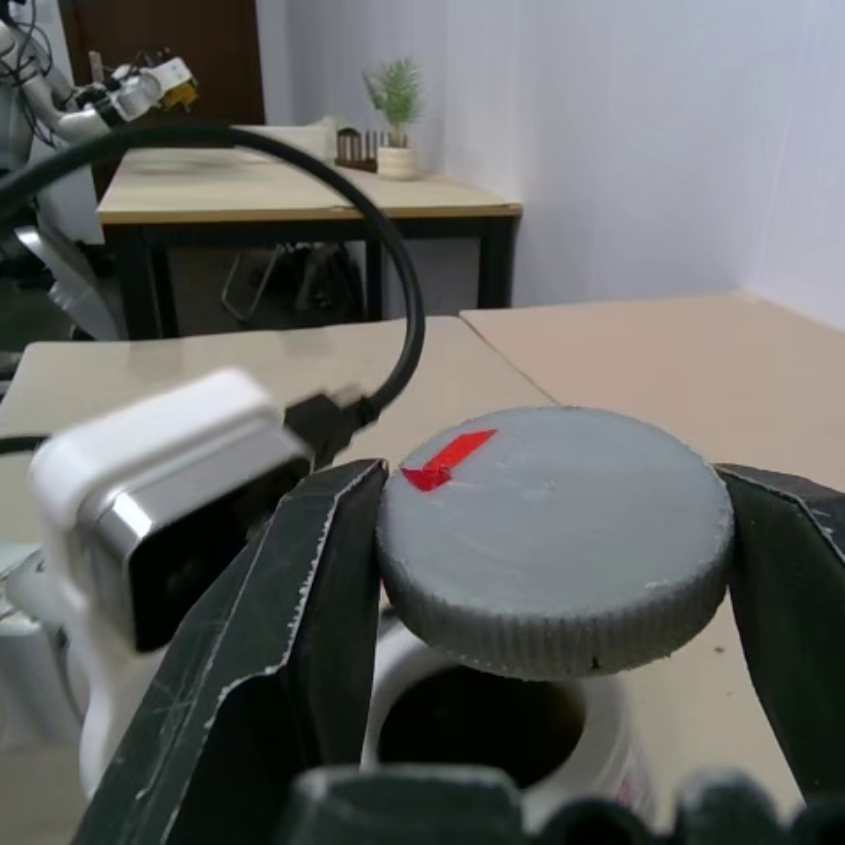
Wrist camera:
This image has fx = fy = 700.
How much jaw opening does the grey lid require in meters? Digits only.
0.044
